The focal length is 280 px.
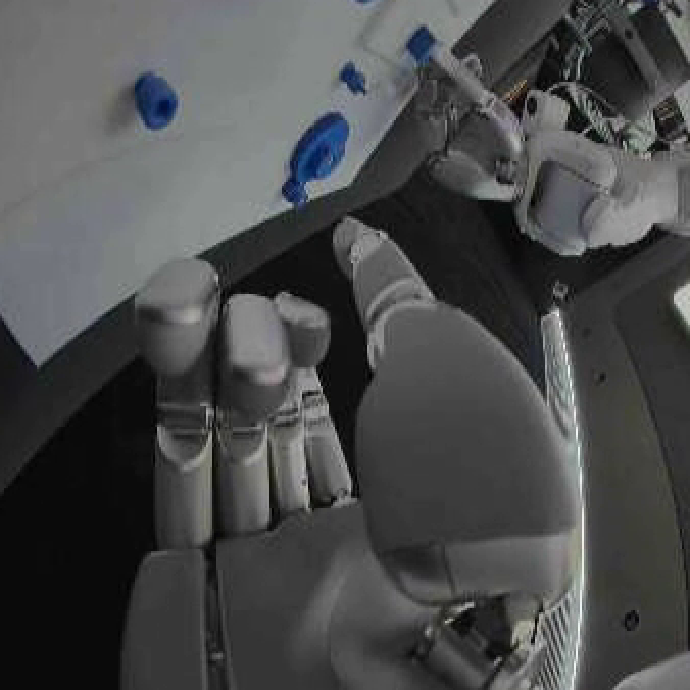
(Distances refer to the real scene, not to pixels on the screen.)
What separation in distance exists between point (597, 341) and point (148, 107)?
302.4cm

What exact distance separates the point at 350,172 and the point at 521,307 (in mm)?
2701

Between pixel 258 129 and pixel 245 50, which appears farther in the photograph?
pixel 258 129

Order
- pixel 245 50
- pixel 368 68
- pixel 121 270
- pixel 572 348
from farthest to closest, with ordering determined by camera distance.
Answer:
pixel 572 348 → pixel 368 68 → pixel 121 270 → pixel 245 50

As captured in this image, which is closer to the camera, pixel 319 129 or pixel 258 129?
pixel 258 129

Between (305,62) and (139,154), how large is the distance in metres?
0.099

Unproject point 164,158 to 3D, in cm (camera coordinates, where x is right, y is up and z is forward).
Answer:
(-9.0, 7.3, 10.7)

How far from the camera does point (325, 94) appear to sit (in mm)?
166

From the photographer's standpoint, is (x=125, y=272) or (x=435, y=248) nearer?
(x=125, y=272)

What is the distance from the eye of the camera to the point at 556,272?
99.38 inches

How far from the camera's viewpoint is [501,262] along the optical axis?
7.876 feet

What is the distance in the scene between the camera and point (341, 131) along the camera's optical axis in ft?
0.671

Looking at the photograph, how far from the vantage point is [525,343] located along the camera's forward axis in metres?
2.121

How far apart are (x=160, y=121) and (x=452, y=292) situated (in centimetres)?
160.2

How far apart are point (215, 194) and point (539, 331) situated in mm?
3377

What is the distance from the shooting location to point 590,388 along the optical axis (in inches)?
69.01

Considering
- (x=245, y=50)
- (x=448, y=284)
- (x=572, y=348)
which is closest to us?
(x=245, y=50)

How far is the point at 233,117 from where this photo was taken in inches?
4.85

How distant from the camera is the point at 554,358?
235.1cm

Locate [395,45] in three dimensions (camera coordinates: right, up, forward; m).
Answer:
(0.037, 0.186, 0.162)

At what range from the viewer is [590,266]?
2.142 metres

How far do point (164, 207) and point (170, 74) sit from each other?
7.0cm

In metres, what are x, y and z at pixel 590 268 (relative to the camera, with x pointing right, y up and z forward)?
(2.594, 0.650, 2.148)
